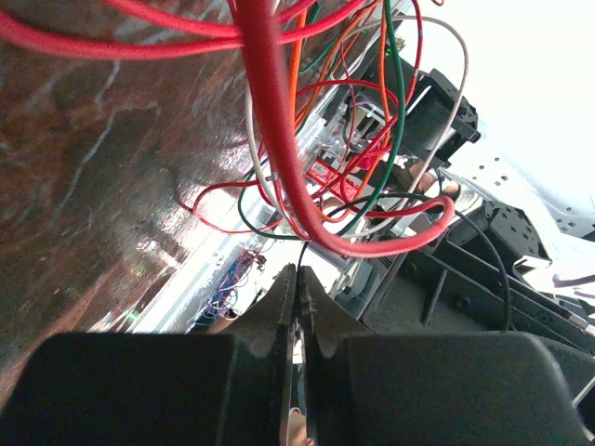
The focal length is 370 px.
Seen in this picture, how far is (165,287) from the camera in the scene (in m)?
0.21

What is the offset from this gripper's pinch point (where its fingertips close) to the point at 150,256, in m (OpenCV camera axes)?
(-0.049, -0.006, -0.015)

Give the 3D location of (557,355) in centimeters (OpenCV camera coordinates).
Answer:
(11.4, 5.8, 15.9)

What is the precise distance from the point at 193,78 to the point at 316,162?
816mm

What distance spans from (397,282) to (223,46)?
0.480ft

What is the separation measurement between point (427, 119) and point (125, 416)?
0.44 metres

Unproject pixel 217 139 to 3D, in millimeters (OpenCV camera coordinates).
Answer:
(-26, -27, 116)

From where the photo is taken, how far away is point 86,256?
83 millimetres

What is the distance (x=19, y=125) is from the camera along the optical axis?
4.2 cm

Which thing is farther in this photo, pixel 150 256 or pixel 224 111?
pixel 150 256

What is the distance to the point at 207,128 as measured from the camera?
10.2 centimetres

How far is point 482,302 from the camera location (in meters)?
0.18

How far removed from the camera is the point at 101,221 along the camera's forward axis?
0.08 m

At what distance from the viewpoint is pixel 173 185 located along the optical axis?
4.18 inches

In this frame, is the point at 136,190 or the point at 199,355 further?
the point at 136,190

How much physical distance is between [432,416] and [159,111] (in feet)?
0.22

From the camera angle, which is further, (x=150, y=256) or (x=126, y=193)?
(x=150, y=256)

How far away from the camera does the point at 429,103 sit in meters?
0.41

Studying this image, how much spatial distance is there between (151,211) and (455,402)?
9.3 cm

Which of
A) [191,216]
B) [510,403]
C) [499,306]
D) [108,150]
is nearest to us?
[510,403]

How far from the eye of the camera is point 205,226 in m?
0.20

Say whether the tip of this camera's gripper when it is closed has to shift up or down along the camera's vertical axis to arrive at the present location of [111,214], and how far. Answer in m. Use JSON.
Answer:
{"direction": "up", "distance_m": 0.020}

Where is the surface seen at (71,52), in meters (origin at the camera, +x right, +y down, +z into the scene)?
(-0.026, -0.020, 0.042)

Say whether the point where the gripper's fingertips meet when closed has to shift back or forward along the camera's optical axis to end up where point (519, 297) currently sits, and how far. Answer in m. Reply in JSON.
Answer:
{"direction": "forward", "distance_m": 0.030}

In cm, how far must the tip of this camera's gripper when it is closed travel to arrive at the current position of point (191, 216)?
4.5

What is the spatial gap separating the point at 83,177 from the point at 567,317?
21.4 cm

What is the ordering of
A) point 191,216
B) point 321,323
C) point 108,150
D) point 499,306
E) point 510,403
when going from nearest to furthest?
point 510,403 < point 108,150 < point 321,323 < point 191,216 < point 499,306
